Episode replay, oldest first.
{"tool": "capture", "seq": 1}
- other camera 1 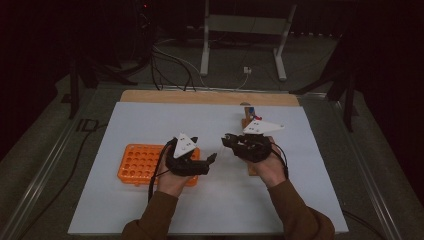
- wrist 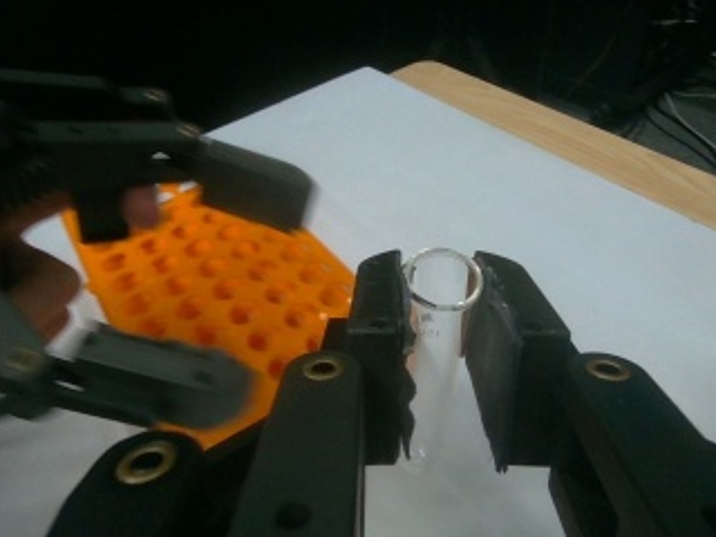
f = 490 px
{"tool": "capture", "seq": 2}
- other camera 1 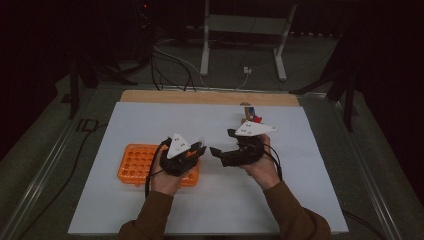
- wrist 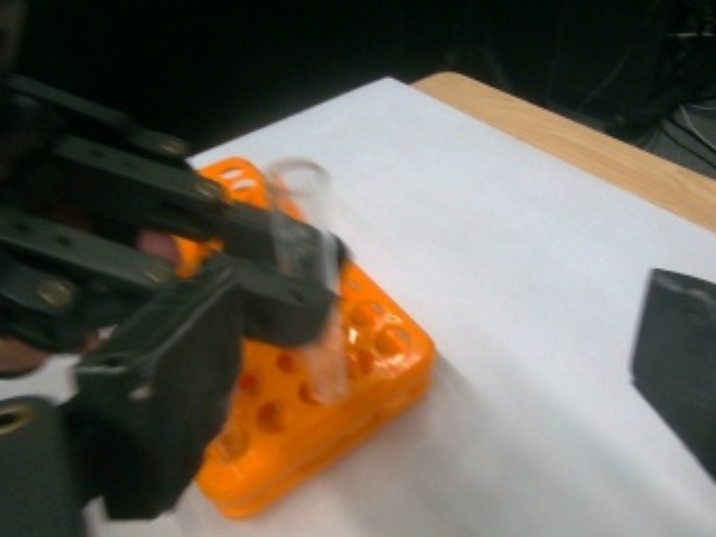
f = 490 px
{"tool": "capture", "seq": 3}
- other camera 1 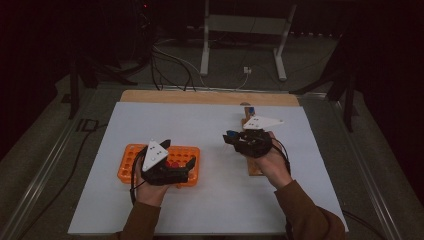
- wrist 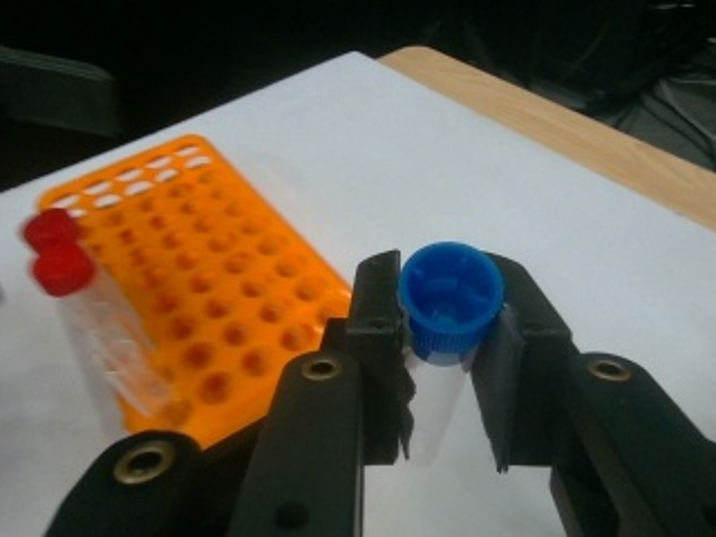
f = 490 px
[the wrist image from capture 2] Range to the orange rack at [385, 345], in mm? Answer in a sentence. Looking through the camera, the orange rack at [385, 345] is about 251 millimeters away.
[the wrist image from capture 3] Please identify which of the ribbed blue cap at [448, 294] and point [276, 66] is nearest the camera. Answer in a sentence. For the ribbed blue cap at [448, 294] versus point [276, 66], closer to the camera is the ribbed blue cap at [448, 294].
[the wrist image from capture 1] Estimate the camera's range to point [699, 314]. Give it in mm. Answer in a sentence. The distance between the lens and point [699, 314] is 288 millimeters.
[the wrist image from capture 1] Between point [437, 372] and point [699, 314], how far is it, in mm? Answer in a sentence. The distance of point [699, 314] from point [437, 372] is about 276 millimeters.
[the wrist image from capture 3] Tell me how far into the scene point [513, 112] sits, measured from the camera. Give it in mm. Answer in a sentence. The camera sees point [513, 112] at a depth of 493 millimeters.
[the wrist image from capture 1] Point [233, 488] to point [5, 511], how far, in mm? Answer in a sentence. The real-world distance between point [233, 488] and point [5, 511] is approximately 275 millimeters.
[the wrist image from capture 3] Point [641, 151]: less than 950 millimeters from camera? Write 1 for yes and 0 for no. 1
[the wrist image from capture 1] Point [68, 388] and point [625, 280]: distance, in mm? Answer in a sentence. The segment joining point [68, 388] and point [625, 280] has a length of 317 millimeters.
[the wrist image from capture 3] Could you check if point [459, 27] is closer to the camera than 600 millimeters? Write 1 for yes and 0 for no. 0
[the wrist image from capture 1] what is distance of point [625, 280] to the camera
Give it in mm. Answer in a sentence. Point [625, 280] sits 314 millimeters from the camera.
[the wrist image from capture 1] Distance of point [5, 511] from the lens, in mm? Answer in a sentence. The camera sees point [5, 511] at a depth of 261 millimeters.
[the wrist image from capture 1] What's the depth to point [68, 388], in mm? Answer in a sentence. The depth at point [68, 388] is 115 millimeters.
